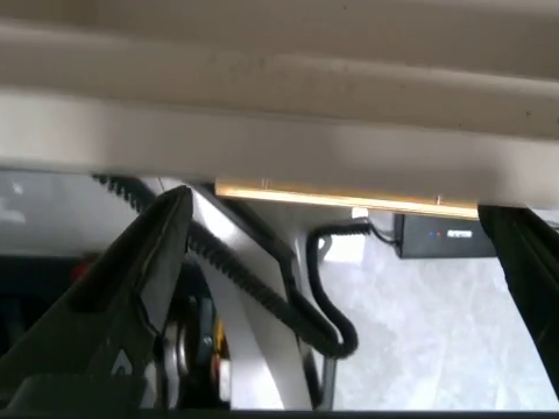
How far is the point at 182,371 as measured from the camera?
0.56 metres

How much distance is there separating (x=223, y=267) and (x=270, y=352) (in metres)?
0.13

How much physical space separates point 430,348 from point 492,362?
0.14 metres

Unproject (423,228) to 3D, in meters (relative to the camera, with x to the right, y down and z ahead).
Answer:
(0.251, 0.034, 0.646)

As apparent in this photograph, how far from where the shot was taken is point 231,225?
0.41m

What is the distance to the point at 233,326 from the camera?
441 millimetres

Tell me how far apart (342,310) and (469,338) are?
273mm

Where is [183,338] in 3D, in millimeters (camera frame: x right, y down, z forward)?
(-138, 187, 563)

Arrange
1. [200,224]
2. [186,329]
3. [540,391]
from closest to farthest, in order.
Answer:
[200,224], [186,329], [540,391]

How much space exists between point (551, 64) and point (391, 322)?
588mm

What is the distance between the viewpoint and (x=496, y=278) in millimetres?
692

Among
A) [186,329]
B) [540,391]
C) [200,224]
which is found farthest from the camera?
[540,391]

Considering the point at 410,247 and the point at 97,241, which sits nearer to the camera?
the point at 97,241

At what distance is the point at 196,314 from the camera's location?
0.59 meters

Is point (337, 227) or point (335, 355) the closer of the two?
point (335, 355)

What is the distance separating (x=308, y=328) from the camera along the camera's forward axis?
461 millimetres

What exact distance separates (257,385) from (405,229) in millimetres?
356

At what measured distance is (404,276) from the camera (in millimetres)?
697

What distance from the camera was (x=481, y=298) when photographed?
0.71 metres

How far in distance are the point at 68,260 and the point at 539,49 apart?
1.587ft

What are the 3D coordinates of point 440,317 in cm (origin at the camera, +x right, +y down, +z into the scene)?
(31.8, 21.3, 72.5)

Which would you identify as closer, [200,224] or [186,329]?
[200,224]

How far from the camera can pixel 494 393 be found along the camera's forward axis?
78.6 centimetres
